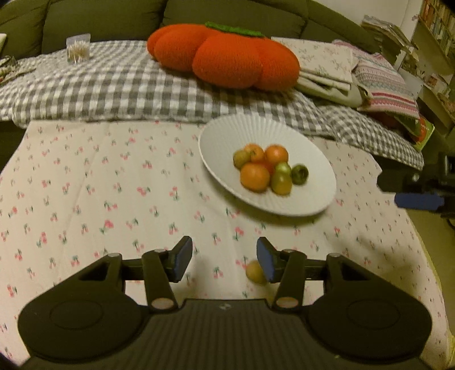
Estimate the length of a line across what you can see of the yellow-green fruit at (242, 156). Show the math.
True size ~ 2.6 cm
Endpoints: (233, 163), (248, 152)
Size in the image = sqrt((248 - 233)**2 + (163 - 152)**2) = 19 px
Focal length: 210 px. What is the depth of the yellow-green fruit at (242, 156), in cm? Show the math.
Distance from the camera = focal length * true size / size in the image = 210 * 2.6 / 19 = 28.7 cm
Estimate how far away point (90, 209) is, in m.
0.22
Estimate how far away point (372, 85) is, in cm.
52.0
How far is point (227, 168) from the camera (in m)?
0.29
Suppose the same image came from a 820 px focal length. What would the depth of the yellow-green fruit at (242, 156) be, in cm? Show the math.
Distance from the camera = focal length * true size / size in the image = 820 * 2.6 / 19 = 112.2 cm
